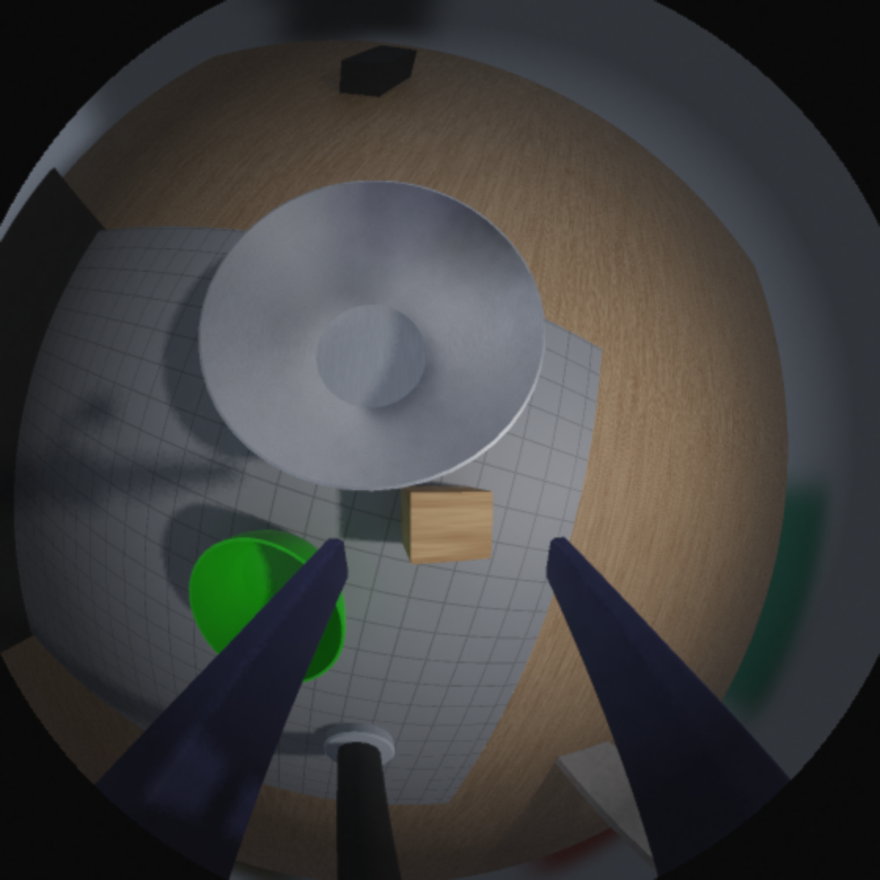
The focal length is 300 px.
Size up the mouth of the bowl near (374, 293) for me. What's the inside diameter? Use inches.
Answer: 9.4
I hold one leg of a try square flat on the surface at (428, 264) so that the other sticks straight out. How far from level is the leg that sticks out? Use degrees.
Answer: 31
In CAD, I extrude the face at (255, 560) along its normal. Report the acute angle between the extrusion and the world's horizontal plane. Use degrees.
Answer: 89
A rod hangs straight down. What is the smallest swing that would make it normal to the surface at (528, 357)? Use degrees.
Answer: 63
